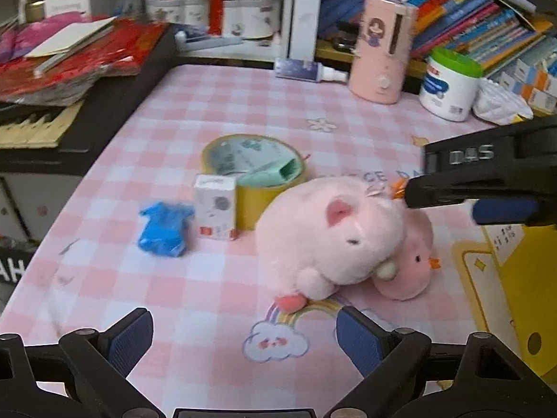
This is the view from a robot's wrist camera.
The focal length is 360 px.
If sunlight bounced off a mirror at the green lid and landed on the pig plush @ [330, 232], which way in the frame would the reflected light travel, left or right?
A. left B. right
A
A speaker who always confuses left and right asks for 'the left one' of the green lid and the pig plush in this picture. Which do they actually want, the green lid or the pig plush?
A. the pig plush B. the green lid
B
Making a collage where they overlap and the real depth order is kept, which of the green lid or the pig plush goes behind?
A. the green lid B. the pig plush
A
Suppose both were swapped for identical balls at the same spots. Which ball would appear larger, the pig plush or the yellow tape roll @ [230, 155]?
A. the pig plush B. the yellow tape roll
A
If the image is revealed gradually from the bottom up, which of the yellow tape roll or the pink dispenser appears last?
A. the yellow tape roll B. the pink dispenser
B
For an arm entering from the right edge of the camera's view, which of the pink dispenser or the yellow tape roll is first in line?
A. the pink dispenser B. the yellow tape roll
A
